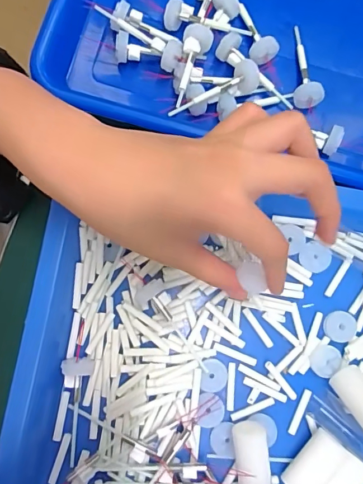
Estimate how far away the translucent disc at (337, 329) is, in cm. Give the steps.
Edges: (322, 326), (356, 326)
Real span: about 2.3 cm
Span in pixels = 356 - 322 = 34 px
Focal length: about 410 px
Depth = focal length * real span / span in pixels = 410 * 2.3 / 34 = 27.7 cm
